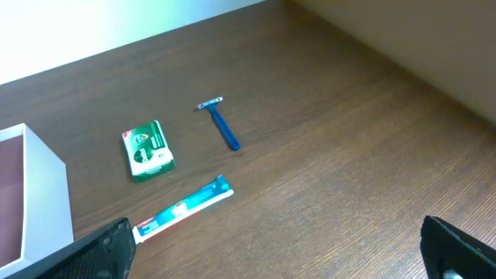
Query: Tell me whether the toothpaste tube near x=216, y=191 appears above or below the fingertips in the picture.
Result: above
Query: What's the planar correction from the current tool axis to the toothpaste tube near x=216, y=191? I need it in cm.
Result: 7.3 centimetres left and 16.4 centimetres down
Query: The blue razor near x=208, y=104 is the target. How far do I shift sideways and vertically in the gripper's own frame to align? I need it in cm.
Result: 11.0 centimetres left and 9.6 centimetres down
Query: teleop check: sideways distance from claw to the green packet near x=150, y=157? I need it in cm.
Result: 17.0 centimetres left
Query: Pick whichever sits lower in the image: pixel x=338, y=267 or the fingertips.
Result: pixel x=338, y=267
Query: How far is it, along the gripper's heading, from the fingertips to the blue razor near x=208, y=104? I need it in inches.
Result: roughly 15.8 inches
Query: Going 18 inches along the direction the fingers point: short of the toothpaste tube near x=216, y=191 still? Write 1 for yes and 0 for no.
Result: 0
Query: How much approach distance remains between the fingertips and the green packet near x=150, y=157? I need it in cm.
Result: roughly 27.6 centimetres
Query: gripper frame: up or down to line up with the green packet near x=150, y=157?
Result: down
